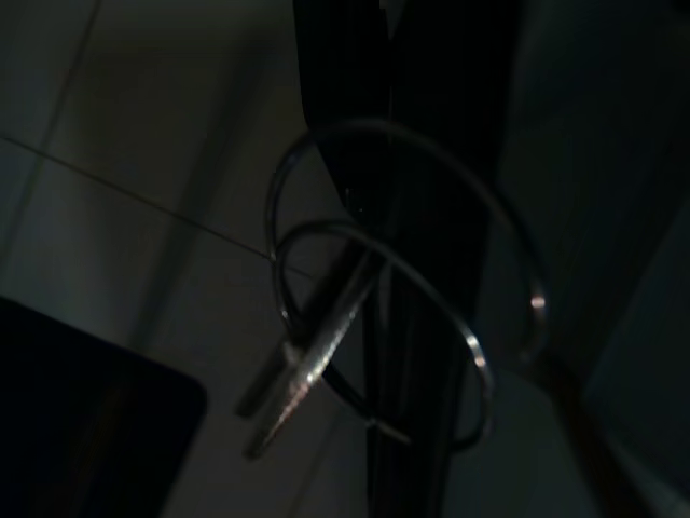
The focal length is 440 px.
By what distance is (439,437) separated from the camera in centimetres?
12.1

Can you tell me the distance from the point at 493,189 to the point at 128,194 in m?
0.725

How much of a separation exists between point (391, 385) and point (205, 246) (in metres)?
0.604

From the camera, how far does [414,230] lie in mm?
116

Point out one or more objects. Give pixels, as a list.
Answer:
- keys (311,367)

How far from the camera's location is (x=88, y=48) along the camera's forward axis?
0.786m

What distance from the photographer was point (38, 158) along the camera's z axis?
70.9 centimetres

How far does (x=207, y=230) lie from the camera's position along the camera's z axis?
0.688 metres

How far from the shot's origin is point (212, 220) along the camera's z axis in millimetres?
691

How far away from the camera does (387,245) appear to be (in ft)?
0.386

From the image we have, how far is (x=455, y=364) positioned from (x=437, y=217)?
40 millimetres

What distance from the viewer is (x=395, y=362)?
0.408 ft

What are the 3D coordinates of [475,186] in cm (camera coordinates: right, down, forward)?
(3.3, -1.7, 11.0)

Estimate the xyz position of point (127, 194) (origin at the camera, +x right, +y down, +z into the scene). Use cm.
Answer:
(-35.7, -9.7, 71.6)

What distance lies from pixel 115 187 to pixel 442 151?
737mm
